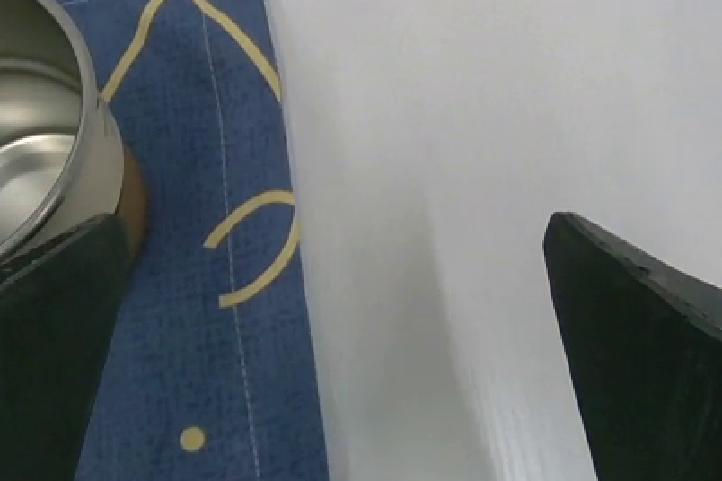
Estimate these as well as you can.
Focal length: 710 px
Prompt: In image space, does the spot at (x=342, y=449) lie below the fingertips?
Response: yes

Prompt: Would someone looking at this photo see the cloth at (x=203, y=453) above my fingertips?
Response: no

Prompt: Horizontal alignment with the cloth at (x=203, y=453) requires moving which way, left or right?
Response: left

